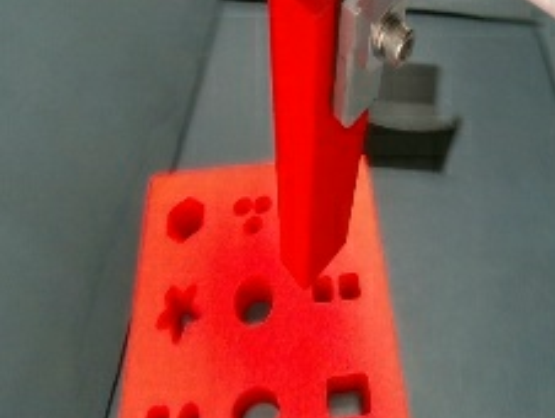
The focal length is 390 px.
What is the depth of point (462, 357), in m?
0.373
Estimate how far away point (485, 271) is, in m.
0.413
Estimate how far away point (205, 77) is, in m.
0.541
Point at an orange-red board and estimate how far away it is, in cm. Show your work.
Position in the image: (200, 357)
Edge pixels: (133, 317), (391, 317)
Apparent span = 391 − 133 = 258 px
Physical span ≈ 22.9 cm
Depth = focal length × physical span / apparent span = 390 × 22.9 / 258 = 34.6 cm
